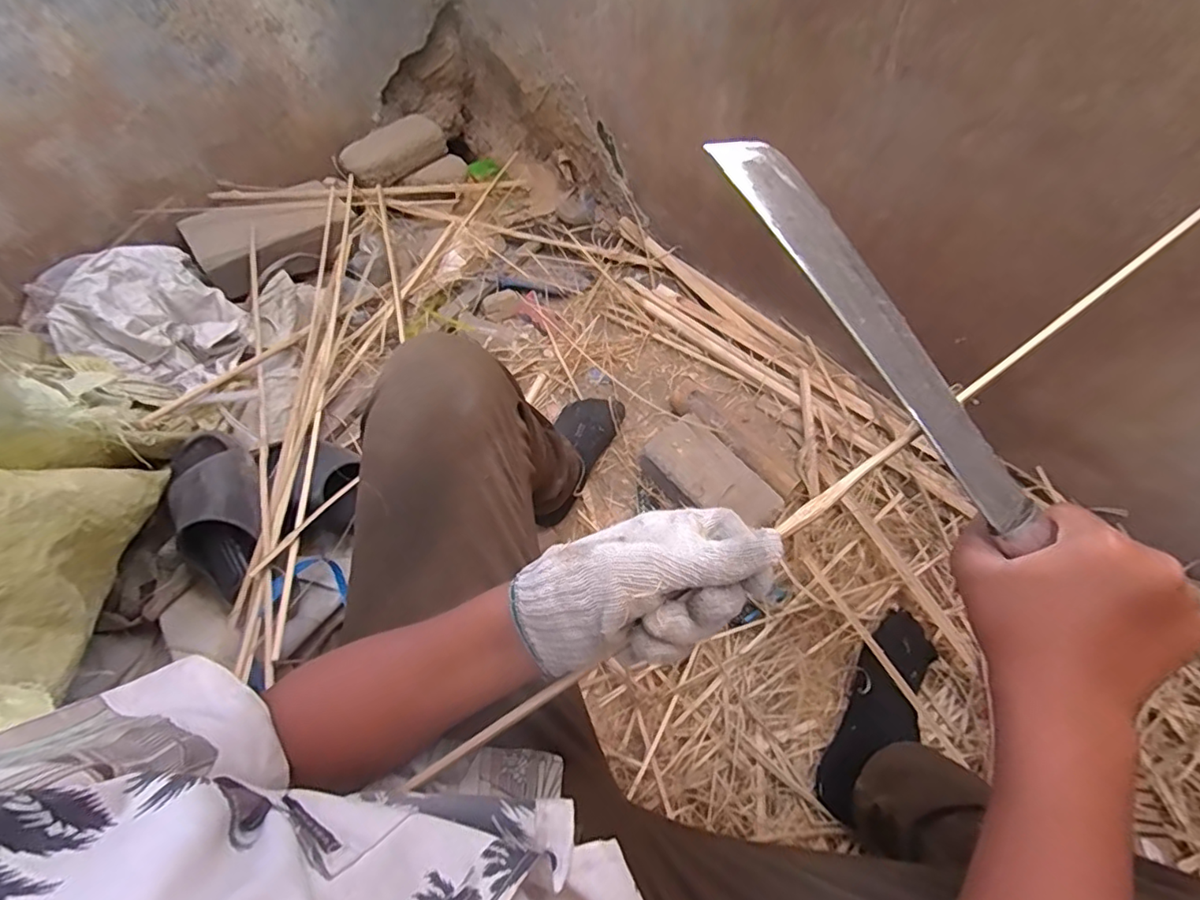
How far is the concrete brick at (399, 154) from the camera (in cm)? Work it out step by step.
Edges: (345, 173), (437, 123)
Real size ≈ 21.3 cm
Size in pixels = √((437 - 345)² + (173 - 123)²) = 105 px
Focal length ≈ 560 px
Distance = focal length · real size / size in pixels = 560 · 21.3 / 105 = 113.6 cm
